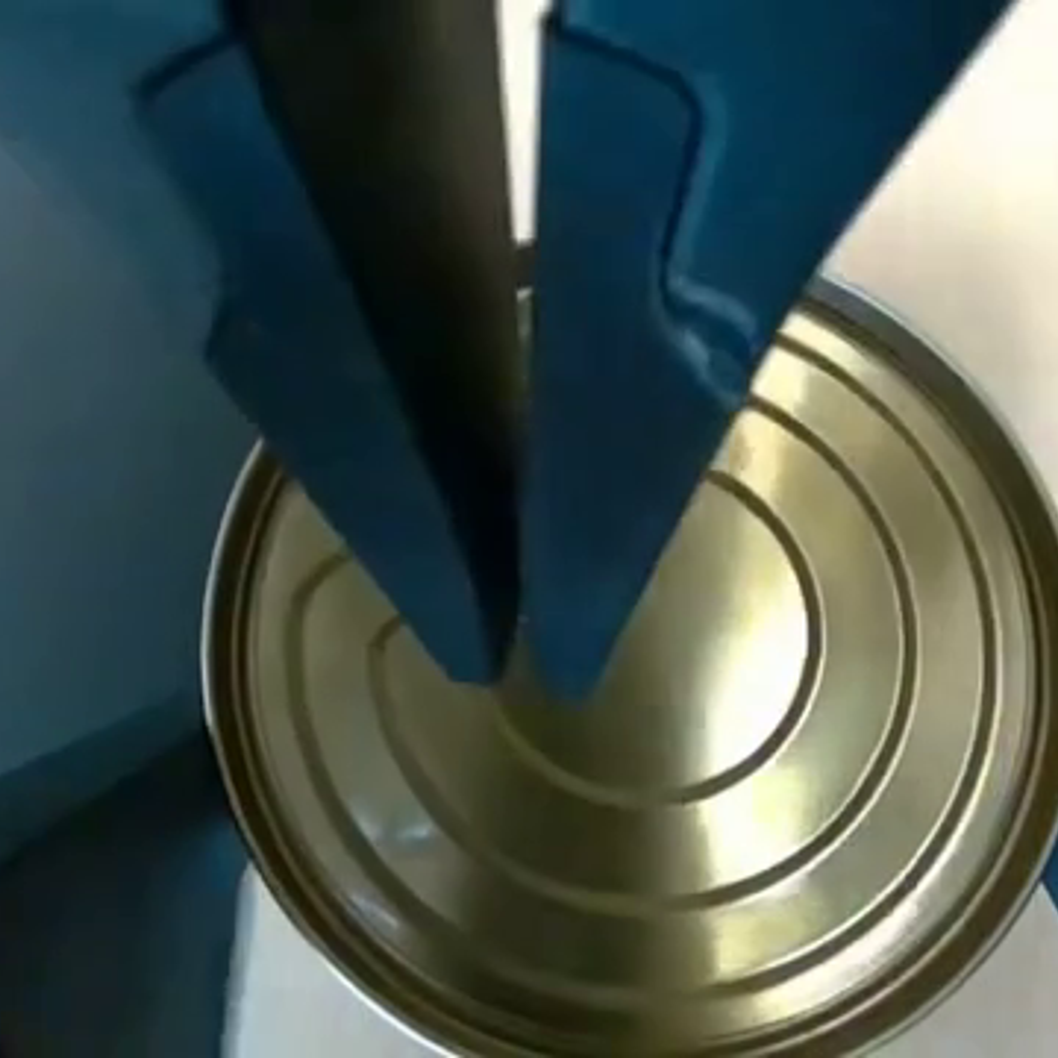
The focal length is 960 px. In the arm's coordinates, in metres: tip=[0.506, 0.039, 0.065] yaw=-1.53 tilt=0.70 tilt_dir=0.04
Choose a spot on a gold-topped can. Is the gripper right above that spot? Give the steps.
Gold-topped can: at (648, 706)
Spot straight below the gripper: (636, 704)
Gap right in the image ≈ -0.001 m
Gap up in the image ≈ -0.004 m
Image right, in the arm's axes = (cos(yaw), sin(yaw)) = (cos(-1.53), sin(-1.53)) = (0.041, -0.999)
Image up, in the arm's axes = (-sin(yaw), cos(yaw)) = (0.999, 0.041)
Move = gap right × image right + gap up × image up = -0.001 × (0.041, -0.999) + (-0.004) × (0.999, 0.041) = (-0.004, 0.001) m
Target = tip + move = (0.506, 0.039) + (-0.004, 0.001) = (0.502, 0.040) m
Length of the move = √((-0.004)² + 0.001²) = 0.004 m
Lined up (within 0.02 m)? 0.004 < 0.02, so yes
